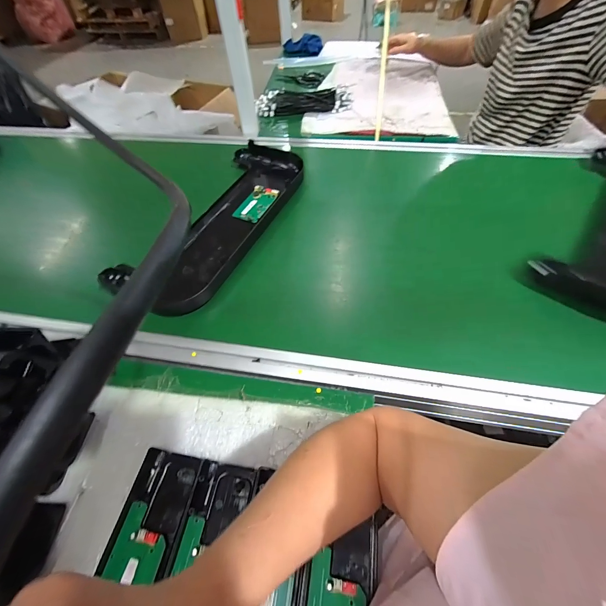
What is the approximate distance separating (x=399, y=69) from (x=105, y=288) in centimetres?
114.7

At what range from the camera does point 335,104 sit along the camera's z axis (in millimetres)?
861

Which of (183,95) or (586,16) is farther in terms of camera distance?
(183,95)

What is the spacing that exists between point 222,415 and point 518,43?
1.21 metres

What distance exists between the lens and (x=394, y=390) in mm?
414

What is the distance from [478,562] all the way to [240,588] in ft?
0.38

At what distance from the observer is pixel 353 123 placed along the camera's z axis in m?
0.83

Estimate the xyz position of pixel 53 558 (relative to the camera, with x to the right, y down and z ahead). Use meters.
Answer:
(-0.267, 0.273, 0.304)

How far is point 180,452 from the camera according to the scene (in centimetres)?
35.6

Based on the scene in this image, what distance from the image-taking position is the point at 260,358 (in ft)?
1.49

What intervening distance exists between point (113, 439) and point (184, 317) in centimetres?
19.0

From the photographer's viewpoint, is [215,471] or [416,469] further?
[215,471]

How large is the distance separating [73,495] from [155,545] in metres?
0.13

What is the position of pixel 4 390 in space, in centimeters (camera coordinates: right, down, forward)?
(-31.2, 9.1, 29.5)

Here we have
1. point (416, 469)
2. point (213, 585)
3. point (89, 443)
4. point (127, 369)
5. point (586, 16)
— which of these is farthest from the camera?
point (586, 16)

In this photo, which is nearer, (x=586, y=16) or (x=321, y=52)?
(x=586, y=16)

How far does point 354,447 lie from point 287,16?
1607 mm

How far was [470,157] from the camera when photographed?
0.77m

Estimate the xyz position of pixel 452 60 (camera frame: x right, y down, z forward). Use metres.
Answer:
(0.534, -0.872, 1.034)

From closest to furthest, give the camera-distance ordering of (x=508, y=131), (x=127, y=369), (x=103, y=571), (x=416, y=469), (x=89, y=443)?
(x=416, y=469) < (x=103, y=571) < (x=89, y=443) < (x=127, y=369) < (x=508, y=131)

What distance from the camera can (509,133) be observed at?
2.961 feet

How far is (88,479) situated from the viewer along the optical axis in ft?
1.14

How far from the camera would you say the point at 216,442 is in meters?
0.36
